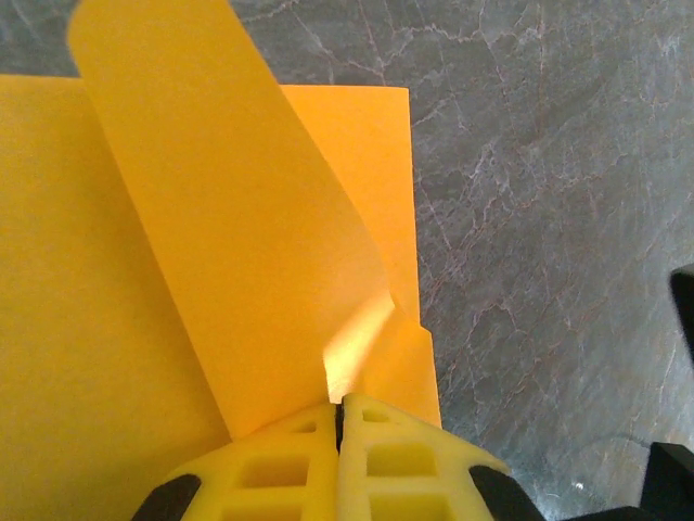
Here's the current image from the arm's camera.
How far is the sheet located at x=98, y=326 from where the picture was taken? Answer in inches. 2.4 in
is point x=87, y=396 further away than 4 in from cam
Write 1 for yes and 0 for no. 0
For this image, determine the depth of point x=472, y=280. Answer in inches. 4.8 in
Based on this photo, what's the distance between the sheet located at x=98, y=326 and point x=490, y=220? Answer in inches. 4.1 in
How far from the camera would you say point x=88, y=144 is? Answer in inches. 2.3 in
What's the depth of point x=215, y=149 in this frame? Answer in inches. 2.5 in
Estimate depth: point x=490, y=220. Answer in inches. 4.9 in
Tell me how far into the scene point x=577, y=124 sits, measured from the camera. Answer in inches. 6.1 in
